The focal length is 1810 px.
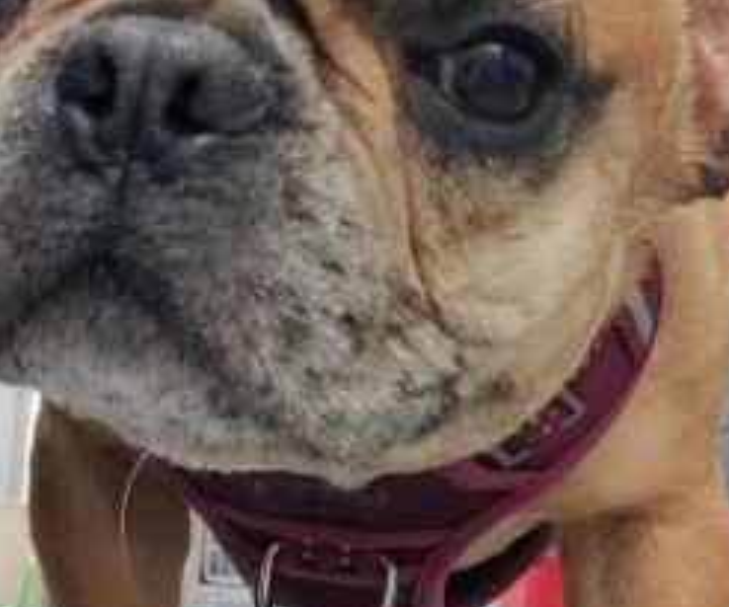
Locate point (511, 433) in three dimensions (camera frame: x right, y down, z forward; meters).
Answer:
(0.07, 0.06, 0.82)

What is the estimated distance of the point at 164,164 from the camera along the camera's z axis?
62cm

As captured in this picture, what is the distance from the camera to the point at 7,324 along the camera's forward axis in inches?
26.0

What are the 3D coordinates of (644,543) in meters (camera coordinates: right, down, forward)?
(0.14, 0.12, 0.87)

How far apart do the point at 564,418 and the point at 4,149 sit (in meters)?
0.31

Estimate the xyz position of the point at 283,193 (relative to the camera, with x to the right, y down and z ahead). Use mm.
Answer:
(-29, -38, 637)

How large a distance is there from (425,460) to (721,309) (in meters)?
0.25

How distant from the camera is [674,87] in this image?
2.85 feet

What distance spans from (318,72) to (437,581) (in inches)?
13.6

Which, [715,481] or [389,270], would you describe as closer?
[389,270]

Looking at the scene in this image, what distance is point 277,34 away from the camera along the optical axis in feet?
2.21

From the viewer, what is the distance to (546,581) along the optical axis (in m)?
3.22

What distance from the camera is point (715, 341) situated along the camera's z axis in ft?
3.03

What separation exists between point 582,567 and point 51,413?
275 mm

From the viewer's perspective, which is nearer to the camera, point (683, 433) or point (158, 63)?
point (158, 63)

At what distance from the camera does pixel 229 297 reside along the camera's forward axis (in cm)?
63

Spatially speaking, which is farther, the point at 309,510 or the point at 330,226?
the point at 309,510

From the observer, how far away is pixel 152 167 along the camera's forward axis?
626 mm

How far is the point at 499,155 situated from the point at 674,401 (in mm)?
211

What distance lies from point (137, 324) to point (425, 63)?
165mm

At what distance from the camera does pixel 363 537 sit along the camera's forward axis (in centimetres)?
89
